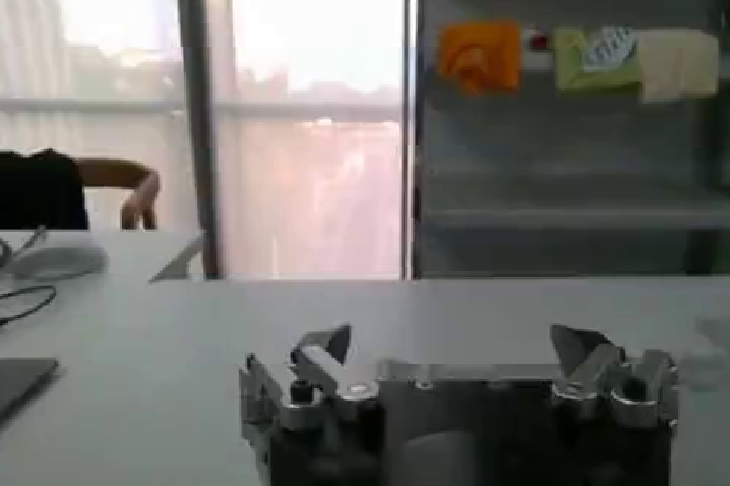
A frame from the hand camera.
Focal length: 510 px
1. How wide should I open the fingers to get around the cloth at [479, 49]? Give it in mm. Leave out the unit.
178
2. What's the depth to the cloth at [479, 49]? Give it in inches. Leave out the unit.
42.2
